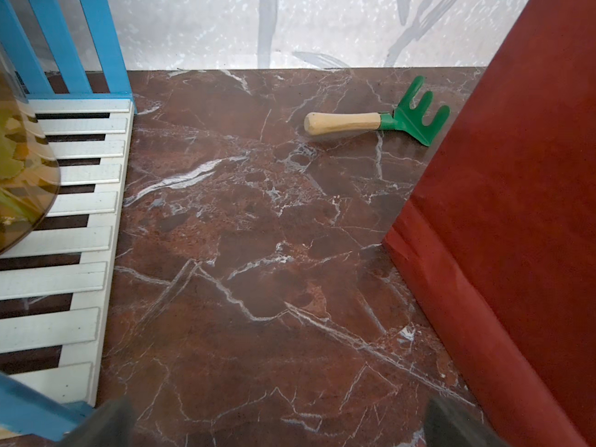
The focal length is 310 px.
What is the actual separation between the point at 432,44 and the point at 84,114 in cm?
50.3

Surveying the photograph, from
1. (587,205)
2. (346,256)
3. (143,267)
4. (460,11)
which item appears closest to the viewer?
(587,205)

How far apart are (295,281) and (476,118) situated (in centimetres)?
15.0

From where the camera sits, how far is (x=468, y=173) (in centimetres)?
17.7

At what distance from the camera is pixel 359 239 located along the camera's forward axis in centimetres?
27.5

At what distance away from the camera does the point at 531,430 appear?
171mm

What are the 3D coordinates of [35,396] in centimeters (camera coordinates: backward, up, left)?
(-11.2, -6.4, 10.4)

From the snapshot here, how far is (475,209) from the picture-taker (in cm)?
17.8

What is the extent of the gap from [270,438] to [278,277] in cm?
10.2

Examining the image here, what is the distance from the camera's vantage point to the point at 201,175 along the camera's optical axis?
29.1 cm

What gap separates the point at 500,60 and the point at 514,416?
17.8 centimetres

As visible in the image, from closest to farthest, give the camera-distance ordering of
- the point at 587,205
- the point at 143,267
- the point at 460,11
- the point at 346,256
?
the point at 587,205 < the point at 143,267 < the point at 346,256 < the point at 460,11

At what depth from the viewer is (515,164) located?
15.1 cm

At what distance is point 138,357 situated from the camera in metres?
0.187

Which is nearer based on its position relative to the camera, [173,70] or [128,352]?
[128,352]

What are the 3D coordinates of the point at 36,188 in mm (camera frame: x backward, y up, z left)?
(-214, 24, 191)

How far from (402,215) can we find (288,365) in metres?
0.133

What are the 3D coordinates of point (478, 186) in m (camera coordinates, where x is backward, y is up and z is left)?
(-0.173, 0.018, -0.096)

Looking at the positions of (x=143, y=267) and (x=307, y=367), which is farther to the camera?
(x=143, y=267)

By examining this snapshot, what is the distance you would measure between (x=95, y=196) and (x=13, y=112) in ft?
0.224

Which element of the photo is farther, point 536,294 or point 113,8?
point 113,8

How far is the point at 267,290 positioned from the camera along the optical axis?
0.757ft

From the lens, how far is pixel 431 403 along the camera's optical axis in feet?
0.312
